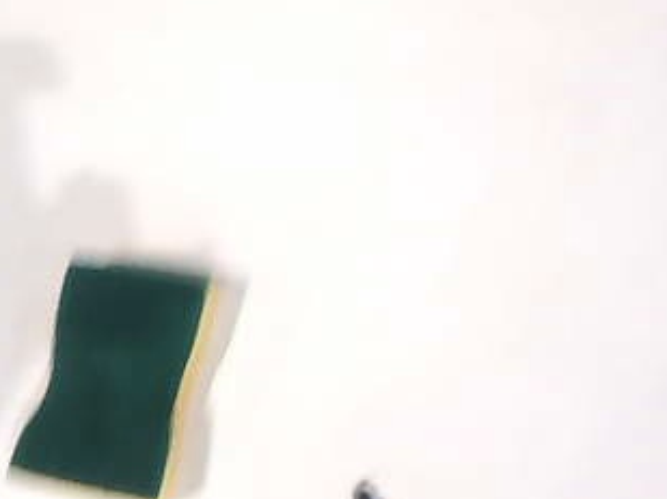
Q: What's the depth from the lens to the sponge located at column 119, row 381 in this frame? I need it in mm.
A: The sponge located at column 119, row 381 sits about 442mm away.
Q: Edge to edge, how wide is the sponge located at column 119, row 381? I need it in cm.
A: roughly 7.4cm
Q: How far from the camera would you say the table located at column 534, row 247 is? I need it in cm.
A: 45.7cm from the camera.
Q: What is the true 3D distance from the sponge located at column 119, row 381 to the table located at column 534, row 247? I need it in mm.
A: Close to 200mm.
